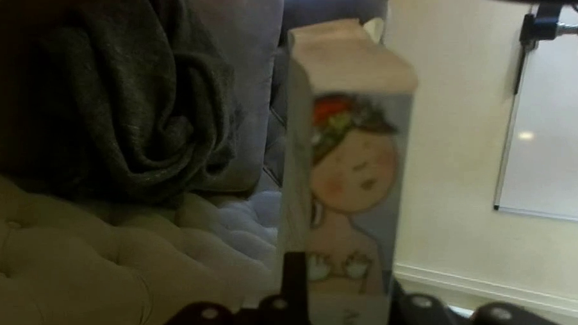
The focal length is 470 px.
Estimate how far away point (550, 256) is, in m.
2.03
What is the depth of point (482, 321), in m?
0.12
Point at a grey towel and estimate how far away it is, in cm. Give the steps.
Position in the image: (136, 97)
Opposite edges: (39, 99), (233, 99)
Size in the image = 233 - 39 = 194 px
Actual size ~ 30.6 cm
Distance = focal length * actual size / size in the image = 470 * 30.6 / 194 = 74.1 cm
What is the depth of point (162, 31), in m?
0.76
